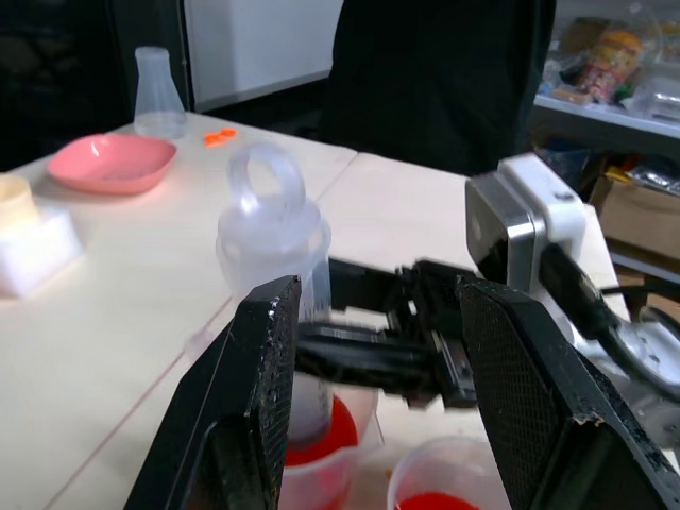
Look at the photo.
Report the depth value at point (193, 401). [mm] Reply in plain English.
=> It's 62 mm away.
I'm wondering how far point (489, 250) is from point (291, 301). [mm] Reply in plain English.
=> About 99 mm, straight-line.
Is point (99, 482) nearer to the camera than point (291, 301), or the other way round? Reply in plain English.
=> Pretty sure it's point (291, 301).
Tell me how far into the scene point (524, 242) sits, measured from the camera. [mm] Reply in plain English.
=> It's about 145 mm away.
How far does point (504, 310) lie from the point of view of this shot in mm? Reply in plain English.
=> It's 77 mm away.
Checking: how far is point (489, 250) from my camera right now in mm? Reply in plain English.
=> About 164 mm.
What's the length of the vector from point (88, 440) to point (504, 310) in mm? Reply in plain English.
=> Estimated: 310 mm.
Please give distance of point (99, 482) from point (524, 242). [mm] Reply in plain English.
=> That's roughly 287 mm.
